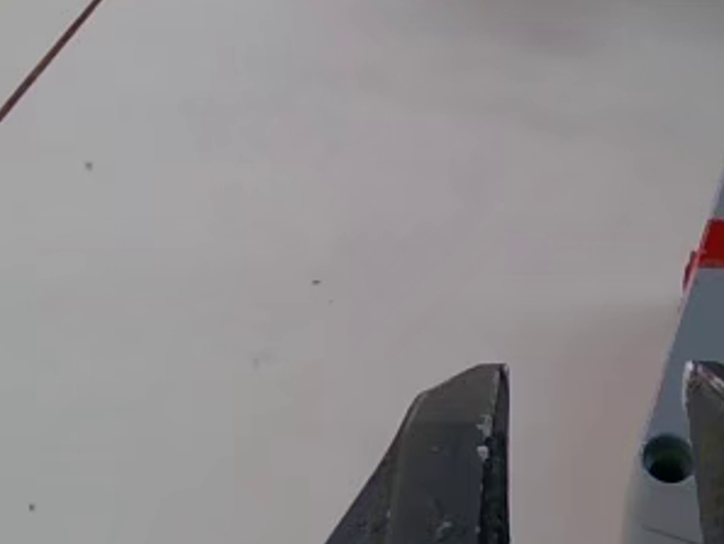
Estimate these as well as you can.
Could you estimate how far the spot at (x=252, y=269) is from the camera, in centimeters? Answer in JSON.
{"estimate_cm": 23.6}
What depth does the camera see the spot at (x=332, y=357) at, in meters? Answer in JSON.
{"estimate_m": 0.219}
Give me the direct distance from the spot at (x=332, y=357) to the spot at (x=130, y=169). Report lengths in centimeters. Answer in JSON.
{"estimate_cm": 8.1}
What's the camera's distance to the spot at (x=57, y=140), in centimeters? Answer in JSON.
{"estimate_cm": 27.0}
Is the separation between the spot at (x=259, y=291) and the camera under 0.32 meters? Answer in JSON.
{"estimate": true}
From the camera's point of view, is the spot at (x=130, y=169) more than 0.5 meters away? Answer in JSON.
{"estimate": false}
